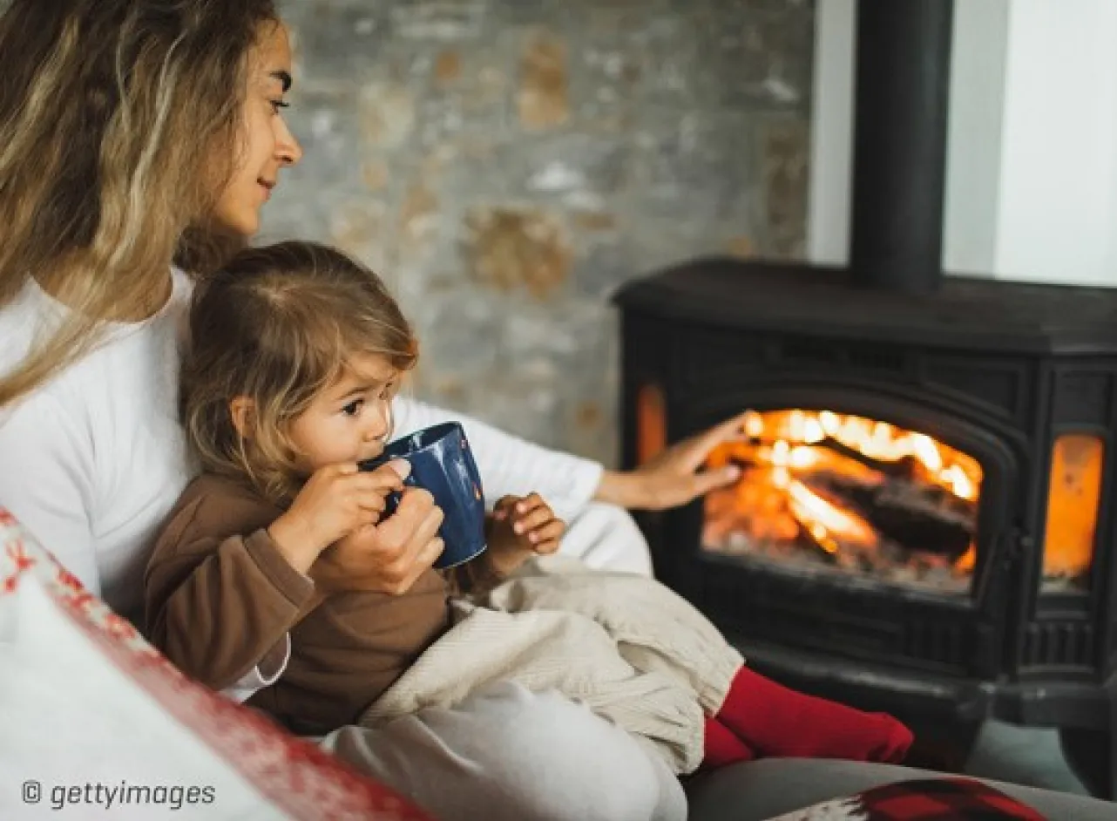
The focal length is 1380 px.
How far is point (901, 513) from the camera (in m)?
2.094
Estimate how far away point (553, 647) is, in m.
1.291
